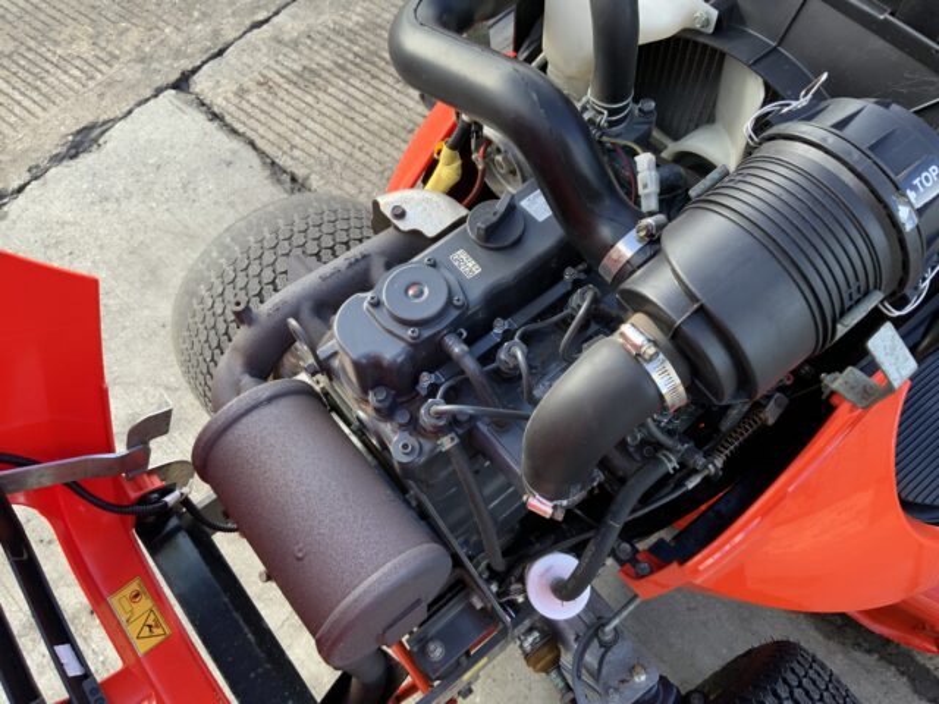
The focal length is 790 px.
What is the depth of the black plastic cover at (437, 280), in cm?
63.3
